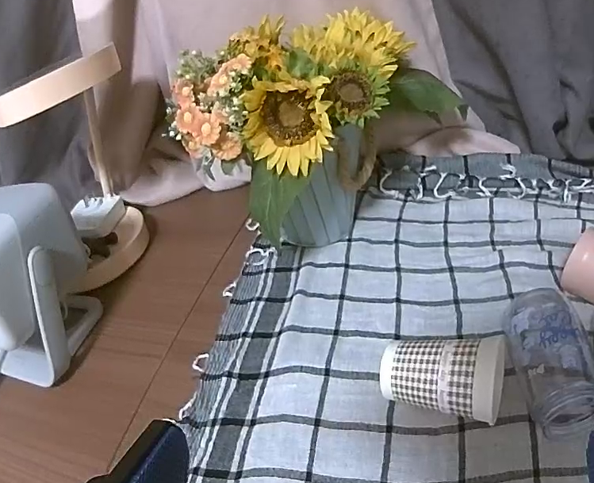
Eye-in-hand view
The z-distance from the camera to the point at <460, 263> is 53.8 cm.
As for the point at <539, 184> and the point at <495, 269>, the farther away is the point at <539, 184>.
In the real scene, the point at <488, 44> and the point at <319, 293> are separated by 39.9 cm, point to point.
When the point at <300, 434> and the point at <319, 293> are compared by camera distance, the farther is the point at <319, 293>.
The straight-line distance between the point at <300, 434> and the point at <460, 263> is 27.6 cm.
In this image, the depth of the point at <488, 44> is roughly 58.2 cm.
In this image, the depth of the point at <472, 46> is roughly 62.1 cm.
